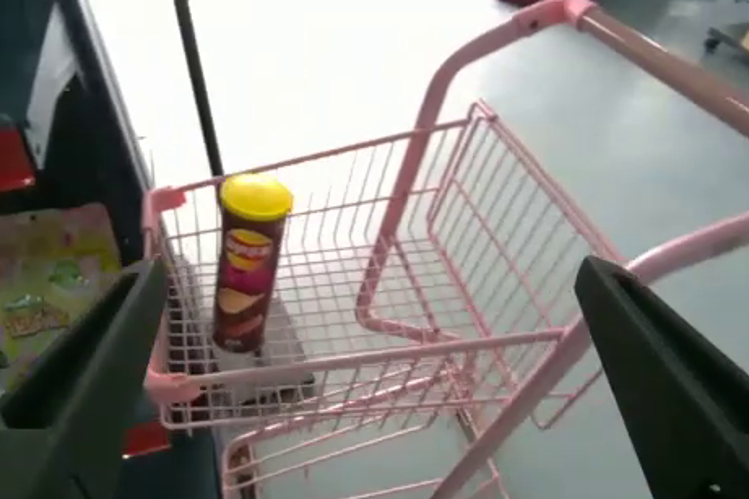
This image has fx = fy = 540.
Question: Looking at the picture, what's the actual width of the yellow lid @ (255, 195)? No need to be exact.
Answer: 6 centimeters

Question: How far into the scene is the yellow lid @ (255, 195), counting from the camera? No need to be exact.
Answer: 51 centimeters

